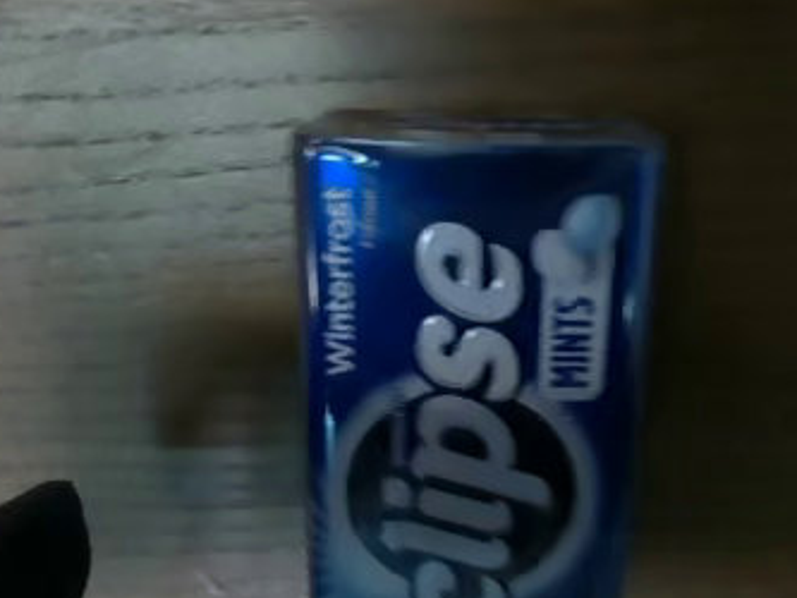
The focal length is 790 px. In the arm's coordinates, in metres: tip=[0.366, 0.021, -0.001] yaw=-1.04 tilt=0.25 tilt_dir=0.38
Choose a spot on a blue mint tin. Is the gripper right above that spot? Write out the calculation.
Blue mint tin: at (475, 410)
Going straight down, the gripper lands at: (459, 487)
Gap right in the image ≈ 0.001 m
Gap up in the image ≈ 0.017 m
Image right, in the arm's axes = (cos(yaw), sin(yaw)) = (cos(-1.04), sin(-1.04)) = (0.506, -0.862)
Image up, in the arm's axes = (-sin(yaw), cos(yaw)) = (0.862, 0.506)
Move = gap right × image right + gap up × image up = 0.001 × (0.506, -0.862) + 0.017 × (0.862, 0.506) = (0.015, 0.008) m
Target = tip + move = (0.366, 0.021) + (0.015, 0.008) = (0.381, 0.029) m
Length of the move = √(0.015² + 0.008²) = 0.017 m
Lined up (within 0.02 m)? 0.017 < 0.02, so yes
